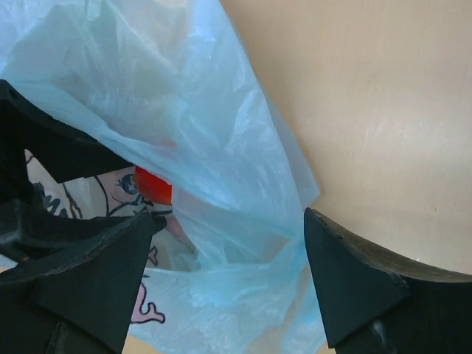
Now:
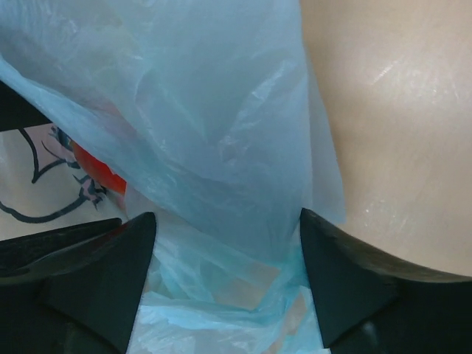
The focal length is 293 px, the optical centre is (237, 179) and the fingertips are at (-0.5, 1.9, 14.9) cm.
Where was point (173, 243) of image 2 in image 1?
[202, 228]
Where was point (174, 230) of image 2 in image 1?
[203, 217]
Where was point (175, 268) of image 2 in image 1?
[206, 250]
